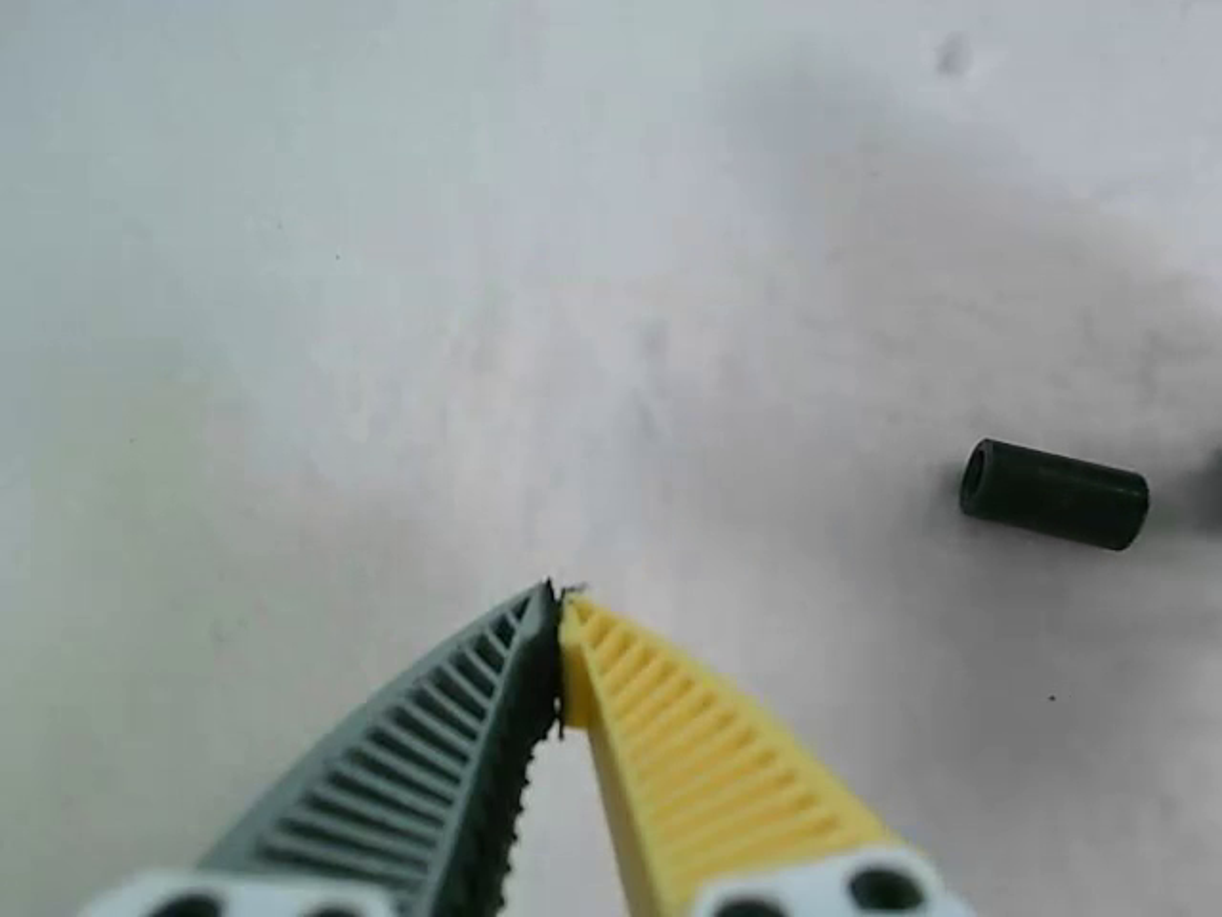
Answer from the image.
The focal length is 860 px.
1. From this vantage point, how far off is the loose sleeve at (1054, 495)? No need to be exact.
19 cm
